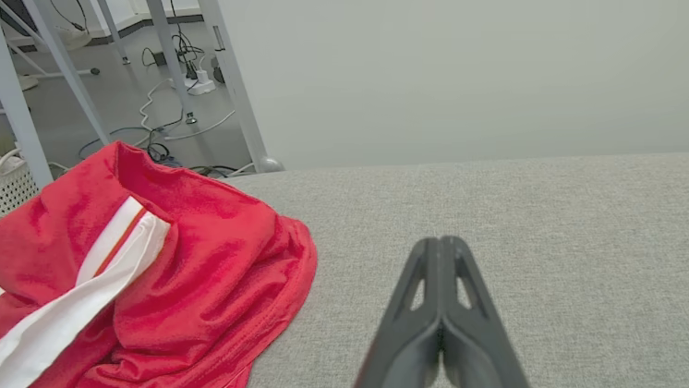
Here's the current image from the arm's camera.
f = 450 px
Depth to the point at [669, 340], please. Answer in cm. about 22.5 cm
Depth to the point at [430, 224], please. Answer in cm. about 35.7 cm
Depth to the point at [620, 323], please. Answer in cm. about 24.1 cm
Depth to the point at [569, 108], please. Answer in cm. about 61.6 cm
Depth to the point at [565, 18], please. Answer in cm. about 55.5 cm
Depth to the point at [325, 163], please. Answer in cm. about 76.8 cm
